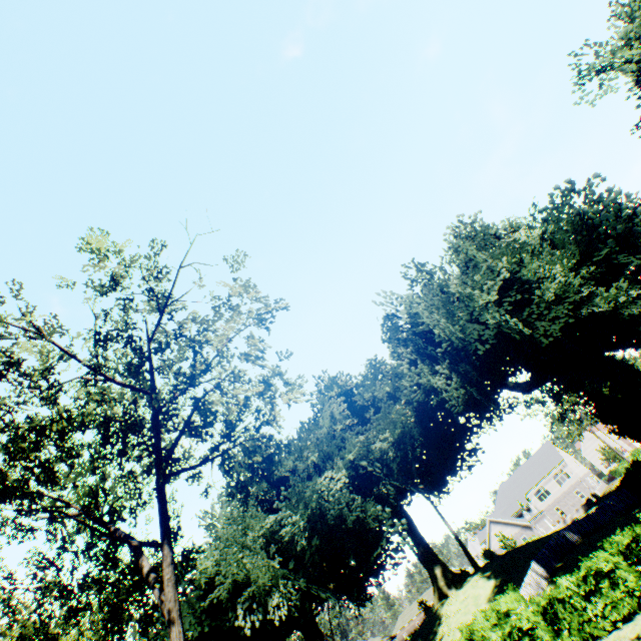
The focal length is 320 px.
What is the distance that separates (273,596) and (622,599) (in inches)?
922

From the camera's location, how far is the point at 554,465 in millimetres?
62406

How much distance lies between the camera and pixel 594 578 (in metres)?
13.1

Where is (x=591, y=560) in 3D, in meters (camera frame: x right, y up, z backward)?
(11.30, -10.00, -13.37)

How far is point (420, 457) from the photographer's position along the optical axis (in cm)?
4434

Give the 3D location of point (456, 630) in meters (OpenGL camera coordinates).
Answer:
(12.00, -27.41, -28.34)

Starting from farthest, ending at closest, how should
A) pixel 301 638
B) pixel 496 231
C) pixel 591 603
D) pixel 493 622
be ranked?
pixel 301 638 > pixel 496 231 > pixel 493 622 > pixel 591 603

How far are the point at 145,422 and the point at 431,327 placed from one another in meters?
18.4

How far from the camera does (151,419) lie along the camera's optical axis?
571 inches

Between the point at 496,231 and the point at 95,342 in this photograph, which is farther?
the point at 496,231

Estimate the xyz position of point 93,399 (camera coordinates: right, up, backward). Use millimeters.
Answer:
(-9406, -3260, -13289)

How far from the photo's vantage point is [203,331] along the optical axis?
17.2 m

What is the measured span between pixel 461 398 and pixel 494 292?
878 centimetres

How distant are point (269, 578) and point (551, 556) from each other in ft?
77.3

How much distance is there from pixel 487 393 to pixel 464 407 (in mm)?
2034

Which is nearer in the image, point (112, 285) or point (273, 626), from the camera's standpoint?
point (112, 285)

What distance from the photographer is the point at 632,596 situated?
1226 cm

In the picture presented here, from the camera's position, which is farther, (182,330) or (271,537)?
(271,537)

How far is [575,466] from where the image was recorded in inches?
2500

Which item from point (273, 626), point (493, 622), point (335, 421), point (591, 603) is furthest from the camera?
point (335, 421)

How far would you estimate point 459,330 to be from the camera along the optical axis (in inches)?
808

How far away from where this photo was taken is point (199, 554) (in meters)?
29.2

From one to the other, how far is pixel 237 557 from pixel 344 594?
1048 cm
